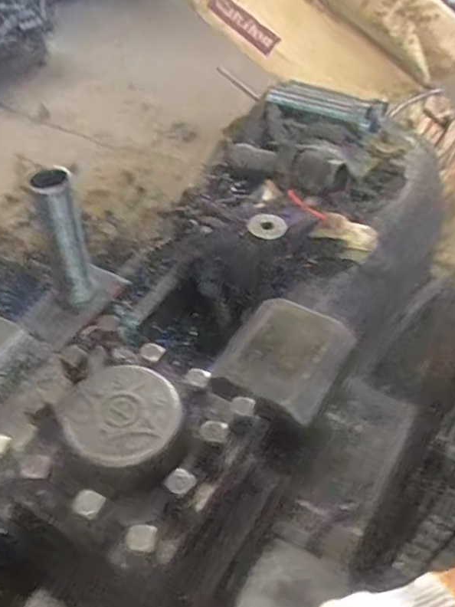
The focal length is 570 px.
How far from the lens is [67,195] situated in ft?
2.102

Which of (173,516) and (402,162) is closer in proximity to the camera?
(173,516)

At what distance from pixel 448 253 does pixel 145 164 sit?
4.806 ft

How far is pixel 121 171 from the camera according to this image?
2.431 m

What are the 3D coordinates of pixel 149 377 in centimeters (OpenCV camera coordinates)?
(-5.7, 5.5, 41.6)

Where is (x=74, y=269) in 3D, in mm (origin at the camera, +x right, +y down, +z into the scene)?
(-197, -44, 729)

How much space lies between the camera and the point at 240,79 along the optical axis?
1458 millimetres

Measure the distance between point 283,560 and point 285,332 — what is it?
22.2 cm

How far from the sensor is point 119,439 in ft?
1.252

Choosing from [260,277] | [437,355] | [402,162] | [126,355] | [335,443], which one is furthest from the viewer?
[437,355]

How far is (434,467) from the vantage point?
85.1 cm

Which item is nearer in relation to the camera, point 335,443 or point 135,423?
point 135,423

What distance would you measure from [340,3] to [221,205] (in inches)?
25.80

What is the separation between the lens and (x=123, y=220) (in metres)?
2.113

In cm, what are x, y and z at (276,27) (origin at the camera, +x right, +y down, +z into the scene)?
(11.1, -62.8, 130.9)

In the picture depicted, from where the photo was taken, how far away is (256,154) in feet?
3.058

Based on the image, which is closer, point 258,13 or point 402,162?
point 402,162

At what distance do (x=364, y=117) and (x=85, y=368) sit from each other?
753 millimetres

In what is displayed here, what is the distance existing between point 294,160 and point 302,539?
56.8 centimetres

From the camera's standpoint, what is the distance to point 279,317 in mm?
609

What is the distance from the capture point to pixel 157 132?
93.83 inches

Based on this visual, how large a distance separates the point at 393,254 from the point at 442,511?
0.409 meters

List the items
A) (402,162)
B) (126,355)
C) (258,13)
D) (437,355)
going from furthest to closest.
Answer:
1. (437,355)
2. (258,13)
3. (402,162)
4. (126,355)
